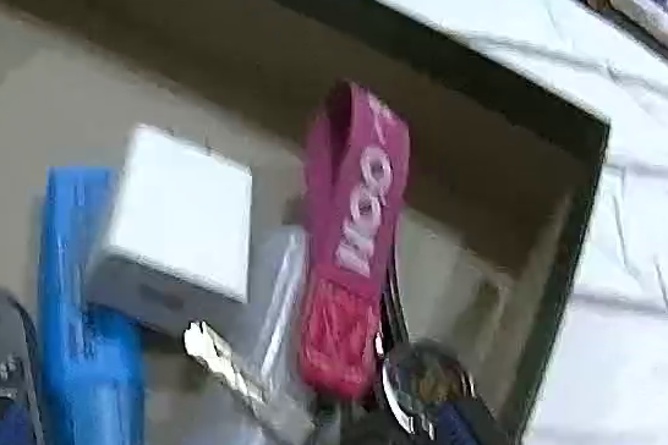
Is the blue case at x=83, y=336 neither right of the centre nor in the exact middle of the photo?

Yes.

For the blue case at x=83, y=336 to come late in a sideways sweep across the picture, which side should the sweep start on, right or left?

Right.

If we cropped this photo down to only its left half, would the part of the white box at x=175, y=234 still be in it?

Yes.

